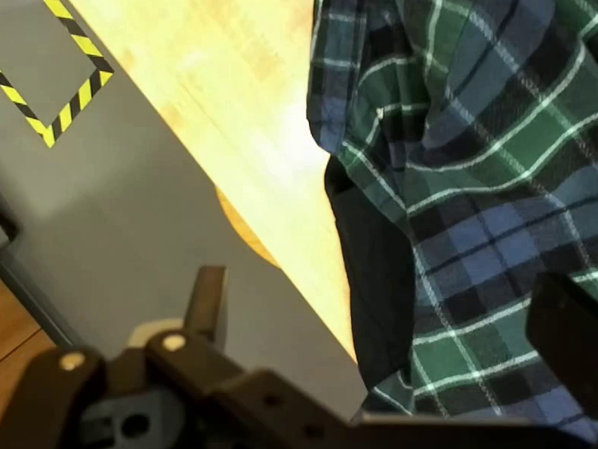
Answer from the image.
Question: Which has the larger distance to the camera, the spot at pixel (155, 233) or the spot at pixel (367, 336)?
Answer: The spot at pixel (155, 233).

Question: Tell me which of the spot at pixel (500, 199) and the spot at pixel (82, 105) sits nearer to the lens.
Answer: The spot at pixel (500, 199).

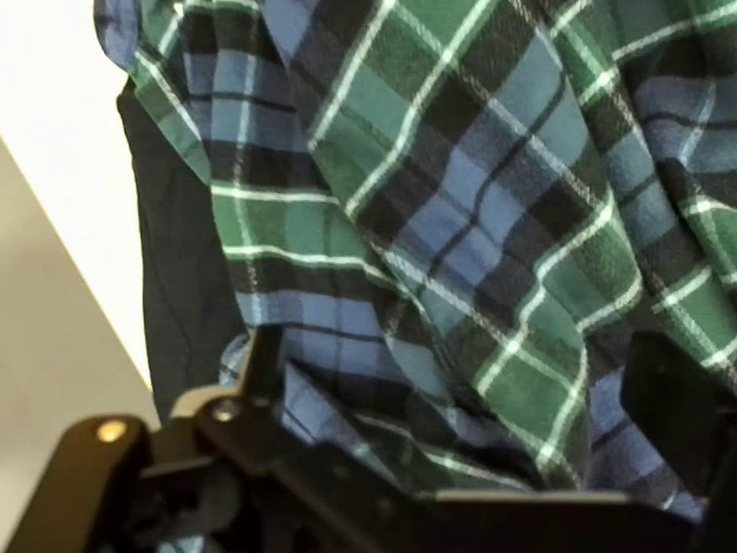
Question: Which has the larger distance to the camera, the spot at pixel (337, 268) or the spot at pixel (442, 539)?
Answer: The spot at pixel (337, 268).

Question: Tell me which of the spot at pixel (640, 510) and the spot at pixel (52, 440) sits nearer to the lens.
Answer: The spot at pixel (640, 510).

